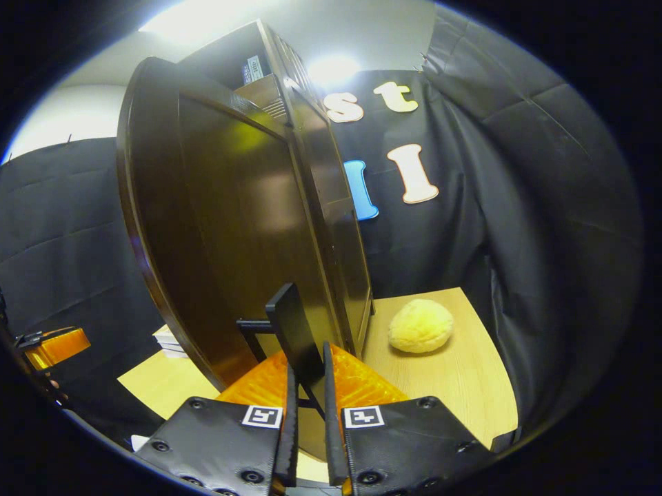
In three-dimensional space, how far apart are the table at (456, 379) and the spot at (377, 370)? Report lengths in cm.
11.5
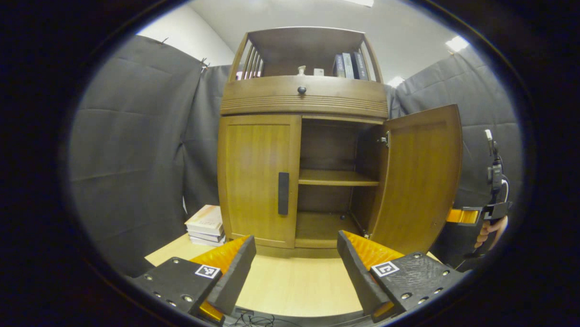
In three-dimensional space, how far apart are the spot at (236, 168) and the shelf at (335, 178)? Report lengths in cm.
36.5
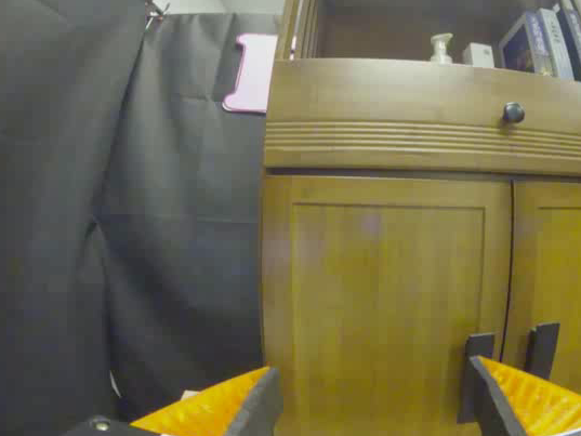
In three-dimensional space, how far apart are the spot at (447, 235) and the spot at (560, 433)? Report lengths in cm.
19.3
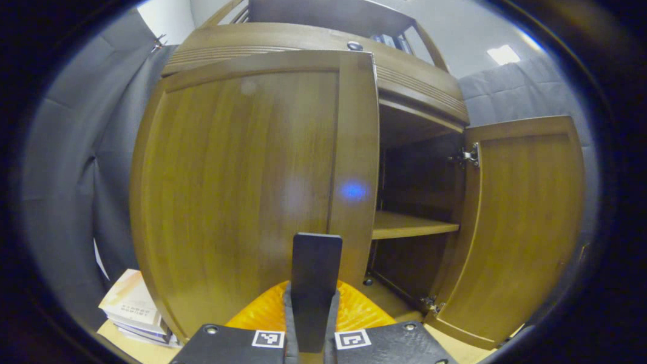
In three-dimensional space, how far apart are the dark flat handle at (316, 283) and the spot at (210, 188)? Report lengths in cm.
13.1
